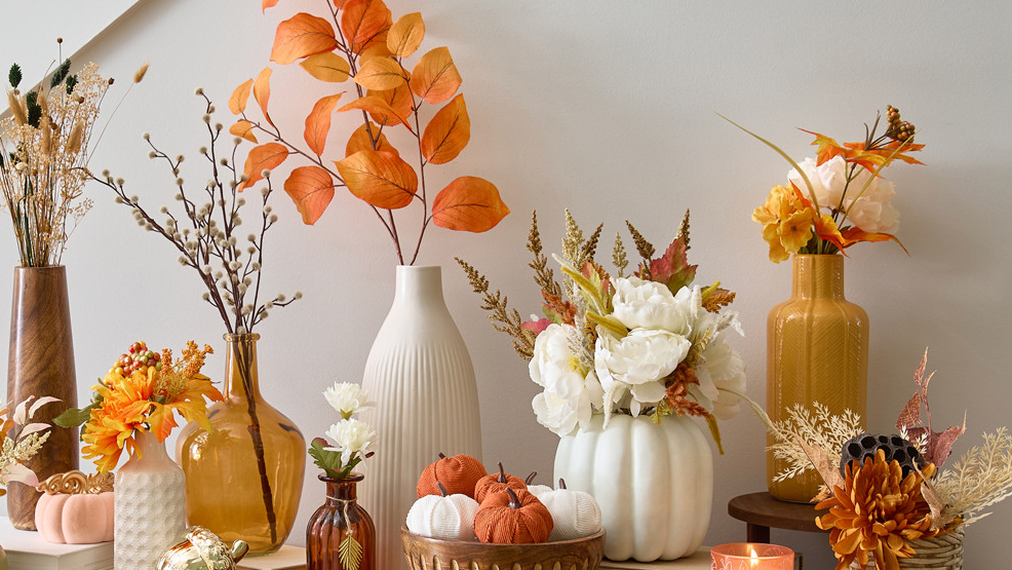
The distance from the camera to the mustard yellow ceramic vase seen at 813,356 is 4.7 ft.
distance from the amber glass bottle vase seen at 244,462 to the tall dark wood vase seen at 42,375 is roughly 0.8 ft
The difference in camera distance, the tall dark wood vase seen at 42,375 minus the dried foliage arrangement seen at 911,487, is 0.8 ft.
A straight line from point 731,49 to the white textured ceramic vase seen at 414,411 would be 1.7 ft long.
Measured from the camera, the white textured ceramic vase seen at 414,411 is 4.7 ft away.
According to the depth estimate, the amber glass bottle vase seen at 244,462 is 4.8 ft from the camera.
